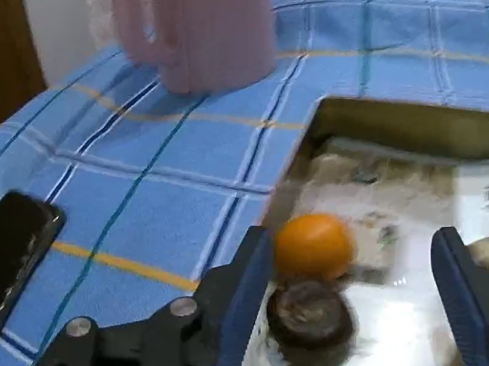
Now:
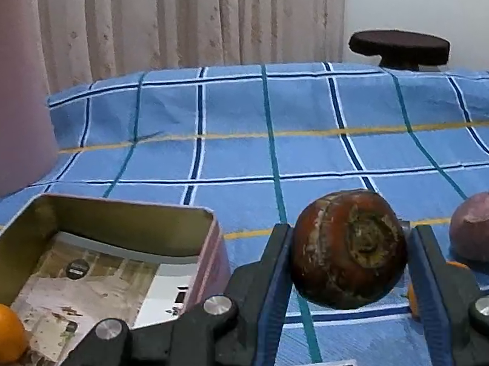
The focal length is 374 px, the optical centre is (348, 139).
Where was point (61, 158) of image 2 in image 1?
[283, 61]
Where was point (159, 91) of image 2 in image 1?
[387, 8]
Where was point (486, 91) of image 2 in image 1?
out of view
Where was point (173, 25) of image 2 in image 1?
out of view
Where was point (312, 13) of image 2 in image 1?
out of view
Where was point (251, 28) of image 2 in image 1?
out of view
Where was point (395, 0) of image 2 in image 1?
out of view
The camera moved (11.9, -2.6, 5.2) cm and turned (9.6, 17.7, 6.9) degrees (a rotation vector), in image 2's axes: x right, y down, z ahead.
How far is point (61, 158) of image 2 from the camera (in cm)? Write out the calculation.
In image 1: (283, 61)
Lens distortion: too large to triangulate
Depth ≈ 32.8 cm
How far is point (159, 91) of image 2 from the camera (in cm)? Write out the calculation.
In image 1: (387, 8)
Lens distortion: too large to triangulate
Depth ≈ 39.5 cm
